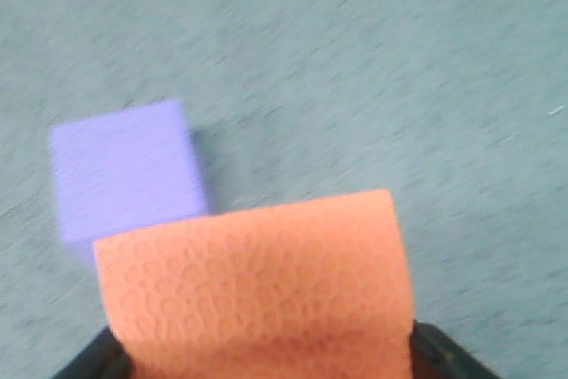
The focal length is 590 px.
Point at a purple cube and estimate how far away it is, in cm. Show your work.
Location: (126, 171)
Endpoints: (58, 199), (199, 167)
Span in pixels = sqrt((199 - 58)^2 + (199 - 167)^2) = 145 px
True span: about 6.2 cm
Distance from the camera = focal length * true span / span in pixels = 590 * 6.2 / 145 = 25.2 cm
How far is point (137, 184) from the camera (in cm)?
25.3
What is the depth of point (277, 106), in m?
0.333
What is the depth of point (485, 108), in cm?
32.2
